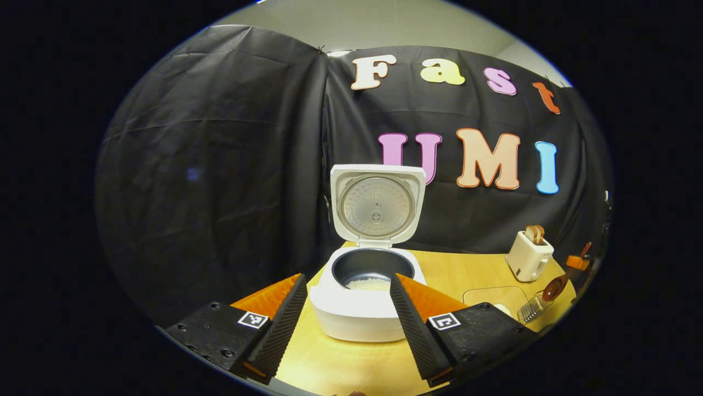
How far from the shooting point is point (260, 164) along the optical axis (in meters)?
0.57

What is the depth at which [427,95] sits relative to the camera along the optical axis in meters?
0.62

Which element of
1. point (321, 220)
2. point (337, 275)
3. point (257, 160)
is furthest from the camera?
point (321, 220)

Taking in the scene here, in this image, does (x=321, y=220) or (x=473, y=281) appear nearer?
(x=473, y=281)

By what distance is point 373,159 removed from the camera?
0.81 metres

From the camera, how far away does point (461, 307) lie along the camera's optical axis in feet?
0.24

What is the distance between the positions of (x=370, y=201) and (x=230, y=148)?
0.49 metres

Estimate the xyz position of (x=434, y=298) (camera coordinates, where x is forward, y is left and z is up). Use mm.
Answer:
(90, -56, -74)

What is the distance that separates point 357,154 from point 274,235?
22.34 inches

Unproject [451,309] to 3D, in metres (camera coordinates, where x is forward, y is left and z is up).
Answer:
(0.073, -0.060, -0.074)

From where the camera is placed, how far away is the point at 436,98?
1.974ft

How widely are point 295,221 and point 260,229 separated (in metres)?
0.19

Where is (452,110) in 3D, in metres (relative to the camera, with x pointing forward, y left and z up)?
(0.586, -0.453, 0.457)

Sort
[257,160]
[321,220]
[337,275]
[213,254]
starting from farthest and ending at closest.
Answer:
[321,220] → [257,160] → [213,254] → [337,275]

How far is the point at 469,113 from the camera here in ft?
1.80

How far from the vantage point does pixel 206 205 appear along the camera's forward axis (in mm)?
410

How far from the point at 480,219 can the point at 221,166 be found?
3.387 feet

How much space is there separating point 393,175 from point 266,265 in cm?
62.4

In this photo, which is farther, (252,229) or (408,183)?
(252,229)

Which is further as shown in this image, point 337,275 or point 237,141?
point 237,141

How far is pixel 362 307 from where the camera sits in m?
0.22

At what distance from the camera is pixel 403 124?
28.10 inches

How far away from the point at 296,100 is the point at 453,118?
71.3cm
